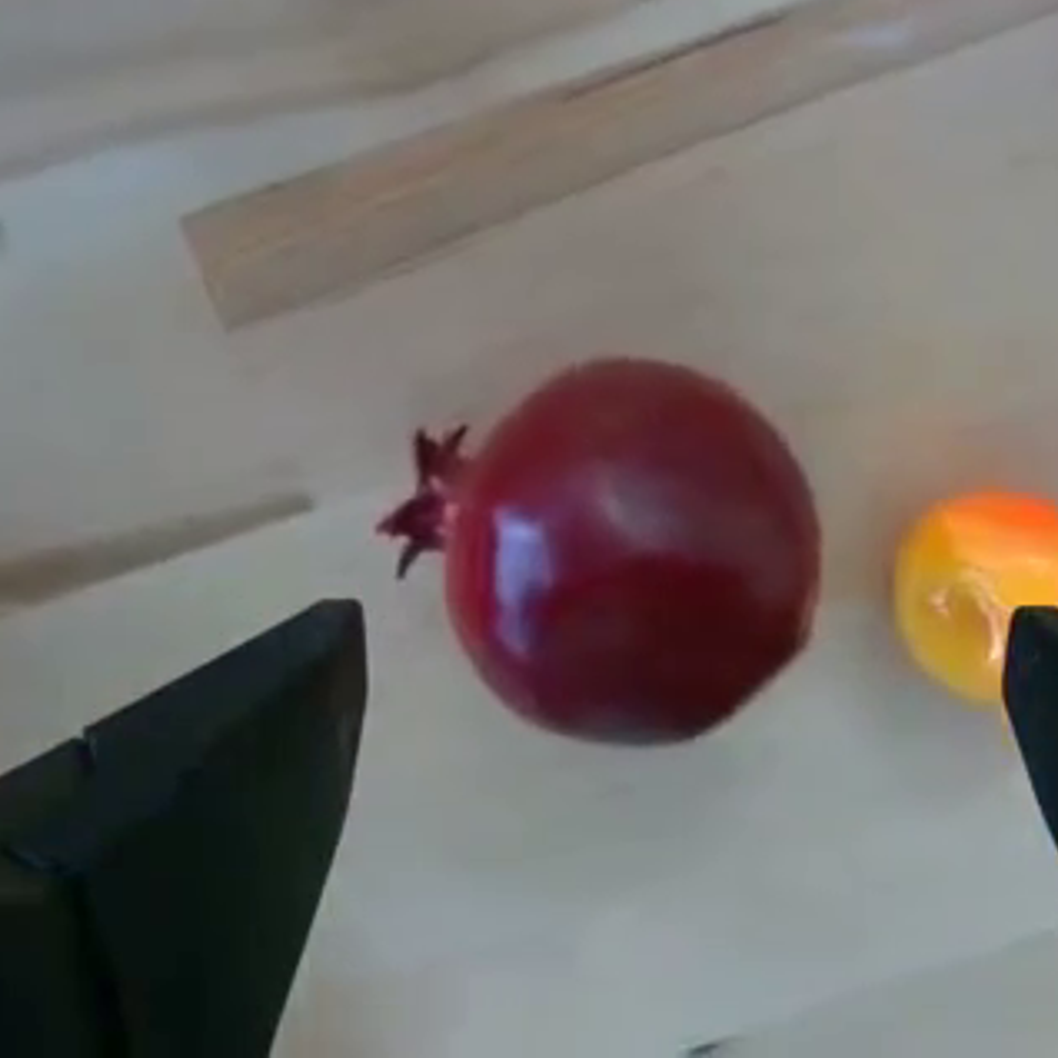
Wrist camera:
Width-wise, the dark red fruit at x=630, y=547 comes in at 45mm.
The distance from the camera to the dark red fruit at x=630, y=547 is 119mm.
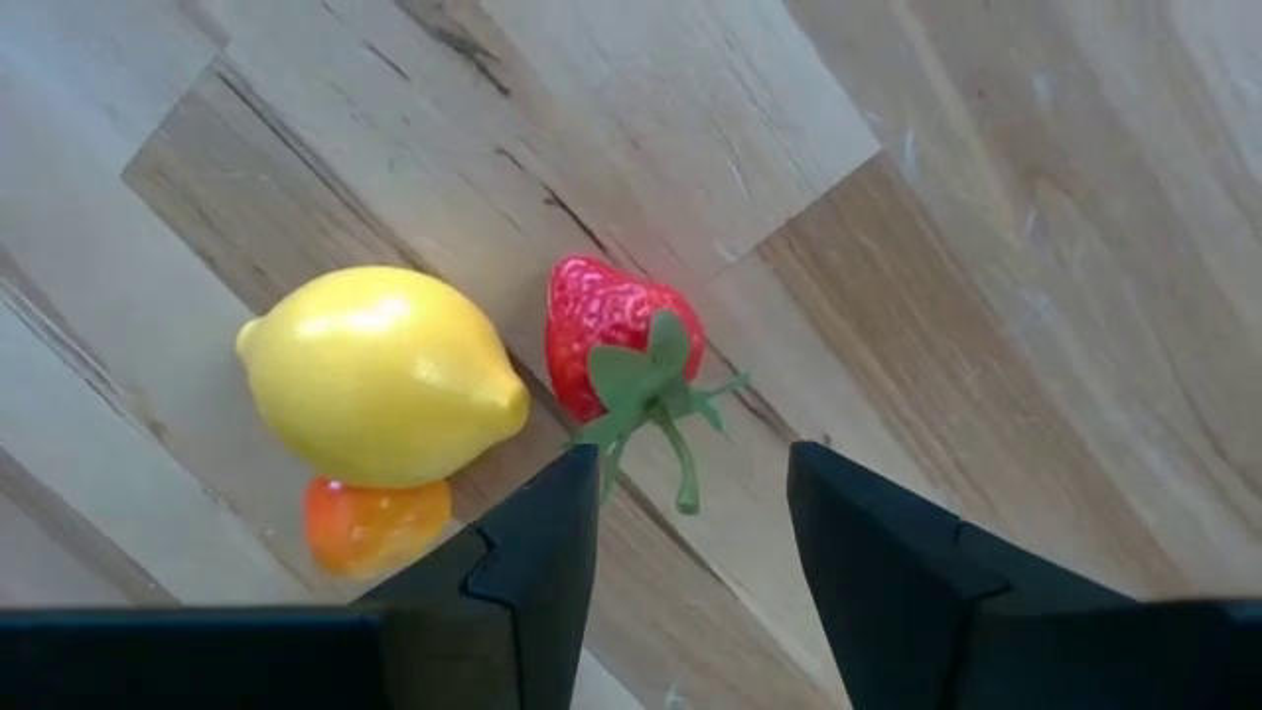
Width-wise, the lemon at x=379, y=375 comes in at 44mm.
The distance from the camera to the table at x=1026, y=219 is 126mm.
